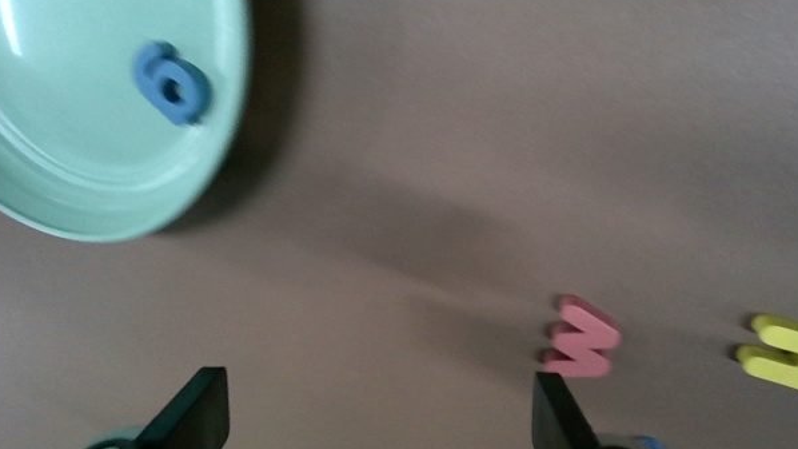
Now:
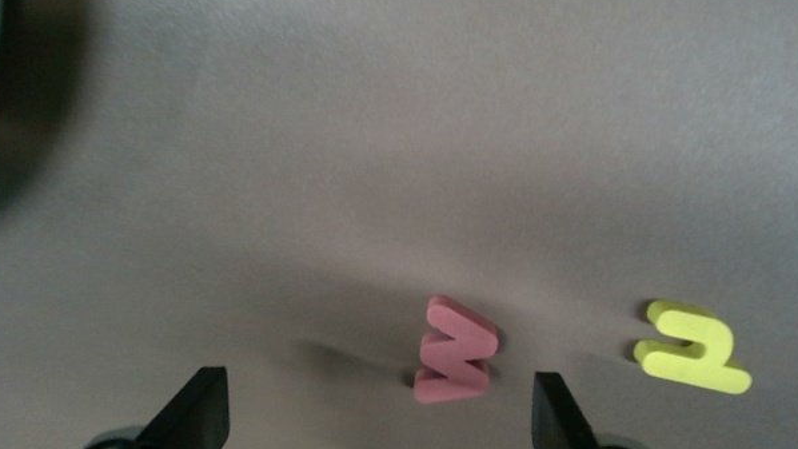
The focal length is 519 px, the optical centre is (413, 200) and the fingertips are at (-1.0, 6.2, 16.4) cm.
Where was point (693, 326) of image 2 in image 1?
[794, 340]
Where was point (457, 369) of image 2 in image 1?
[583, 354]
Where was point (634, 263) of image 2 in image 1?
[745, 283]
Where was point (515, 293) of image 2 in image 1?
[637, 299]
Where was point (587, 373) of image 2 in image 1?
[693, 367]
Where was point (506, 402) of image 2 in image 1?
[622, 383]
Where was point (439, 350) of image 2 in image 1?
[569, 339]
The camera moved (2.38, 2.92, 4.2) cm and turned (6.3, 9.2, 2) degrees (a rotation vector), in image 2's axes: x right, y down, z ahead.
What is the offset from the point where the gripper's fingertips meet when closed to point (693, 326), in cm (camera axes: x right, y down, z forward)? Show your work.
Same point in image 1: (794, 340)
Lens distortion: small
Corrected for the turn = (794, 340) rotated by (-6.3, -9.2, -2) degrees = (693, 375)
Shift in y = 375 - 326 = 49 px
Pixels from centre = 375 - 200 = 175 px
Depth = (focal length · move down - pixels from centre · move ahead) / shift = (519 · 2.92 - 175 · 4.2) / 49 = (1515.48 - 735) / 49 = 780.48 / 49 = 15.9 cm
Right of the camera = (x - centre x) · depth / focal length = (693 - 413) · 15.9 / 519 = 8.6 cm
Down from the camera = (y - centre y) · depth / focal length = (326 - 200) · 15.9 / 519 = 3.9 cm
From the fingertips = (right, down, depth) - fingertips = (8.6, 3.9, 15.9) - (-1.0, 6.2, 16.4) = (9.6, -2.3, -0.5) cm
Would the fingertips close on that exact spot? no
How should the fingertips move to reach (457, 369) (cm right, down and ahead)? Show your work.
Same point in image 1: (583, 354)
Lens distortion: small
Corrected for the turn = (583, 354) rotated by (-6.3, -9.2, -2) degrees = (505, 406)
Shift in x = 505 - 457 = 48 px
Pixels from centre = 505 - 413 = 92 px
Depth = (focal length · move right - pixels from centre · move ahead) / shift = (519 · 2.38 - 92 · 4.2) / 48 = (1235.22 - 386.4) / 48 = 848.82 / 48 = 17.7 cm
Right of the camera = (x - centre x) · depth / focal length = (457 - 413) · 17.7 / 519 = 1.5 cm
Down from the camera = (y - centre y) · depth / focal length = (369 - 200) · 17.7 / 519 = 5.8 cm
From the fingertips = (right, down, depth) - fingertips = (1.5, 5.8, 17.7) - (-1.0, 6.2, 16.4) = (2.5, -0.4, 1.3) cm
Would the fingertips close on that exact spot? maybe
